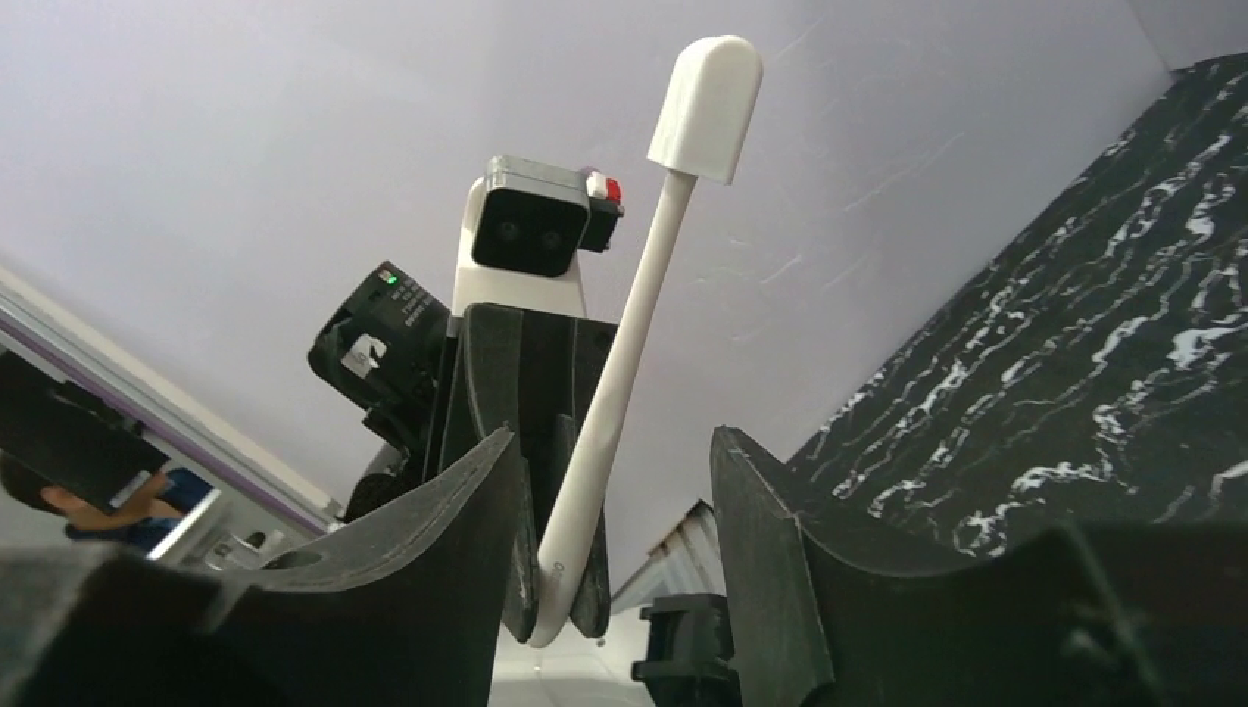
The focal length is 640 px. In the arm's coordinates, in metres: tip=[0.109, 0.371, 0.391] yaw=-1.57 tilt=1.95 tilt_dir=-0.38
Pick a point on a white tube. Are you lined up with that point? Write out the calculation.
White tube: pixel (579, 504)
Going straight down, the gripper lands: below the picture
Gap right in the picture ≈ -0.026 m
Gap up in the picture ≈ 0.022 m
Picture right, in the arm's axes = (cos(yaw), sin(yaw)) = (cos(-1.57), sin(-1.57)) = (0.001, -1.000)
Picture up, in the arm's axes = (-sin(yaw), cos(yaw)) = (1.000, 0.001)
Move = gap right × picture right + gap up × picture up = -0.026 × (0.001, -1.000) + 0.022 × (1.000, 0.001) = (0.022, 0.026) m
Goal = tip + move = (0.109, 0.371) + (0.022, 0.026) = (0.131, 0.397) m
Length of the move = √(0.022² + 0.026²) = 0.034 m
Lined up (within 0.02 m)? 0.034 ≥ 0.02, so no
